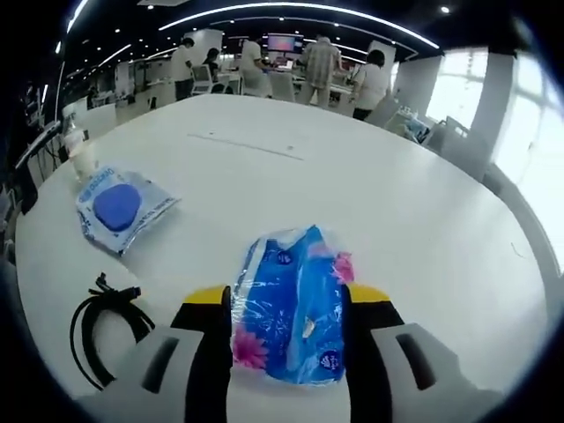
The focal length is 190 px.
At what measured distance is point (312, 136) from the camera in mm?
471

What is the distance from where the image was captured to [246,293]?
14.6 cm

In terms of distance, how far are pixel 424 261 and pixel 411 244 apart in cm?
3.3

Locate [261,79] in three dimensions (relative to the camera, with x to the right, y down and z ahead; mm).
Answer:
(-332, -1746, 2091)

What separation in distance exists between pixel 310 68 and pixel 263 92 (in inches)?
28.53

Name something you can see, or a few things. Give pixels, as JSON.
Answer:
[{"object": "blue floral tissue pack", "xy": [289, 304]}]

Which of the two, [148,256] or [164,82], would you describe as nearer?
[148,256]

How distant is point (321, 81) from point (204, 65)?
173.9 centimetres

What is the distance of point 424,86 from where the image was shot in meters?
2.761

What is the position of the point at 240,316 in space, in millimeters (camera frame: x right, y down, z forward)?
(-37, 87, 128)

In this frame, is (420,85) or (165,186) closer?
(165,186)

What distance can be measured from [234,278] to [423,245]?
0.266 metres

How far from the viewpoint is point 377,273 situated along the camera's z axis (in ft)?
0.602

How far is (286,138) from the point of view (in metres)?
0.426

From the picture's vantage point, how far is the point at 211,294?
8.8 centimetres

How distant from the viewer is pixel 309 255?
0.484ft

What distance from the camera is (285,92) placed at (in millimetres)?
1722

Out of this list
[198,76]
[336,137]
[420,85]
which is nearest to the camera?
[336,137]
